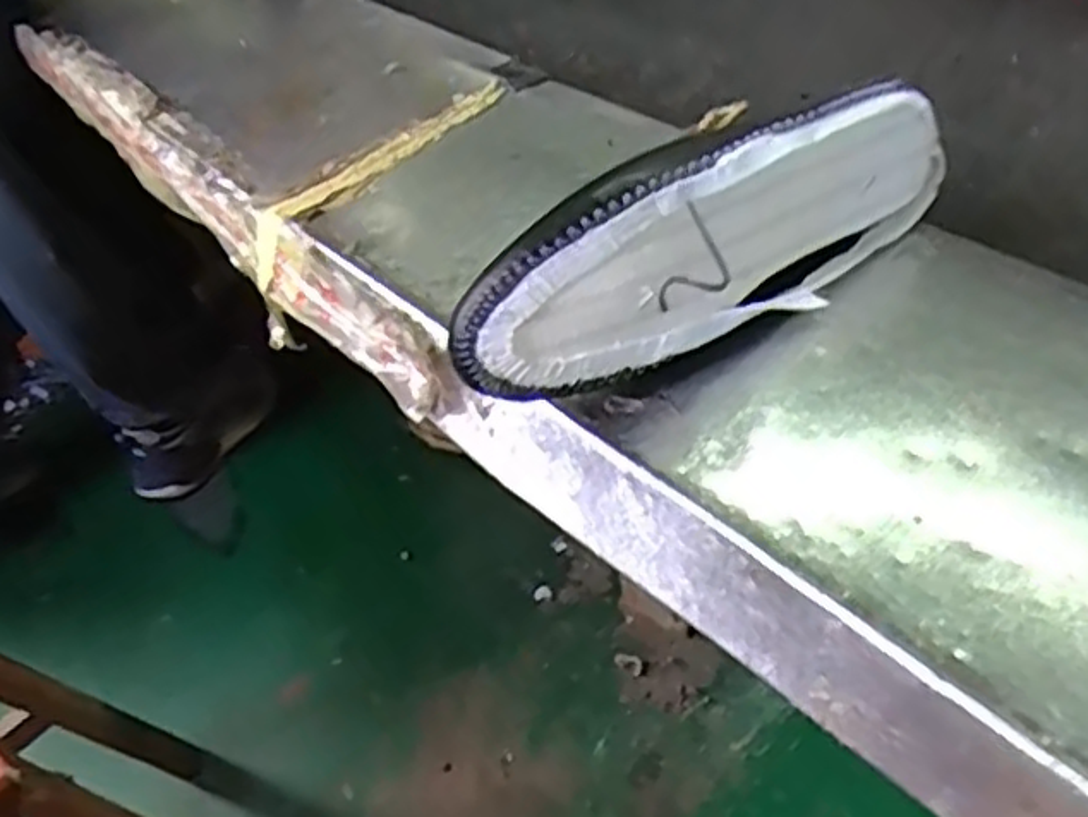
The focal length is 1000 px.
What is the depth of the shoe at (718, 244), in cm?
47.5
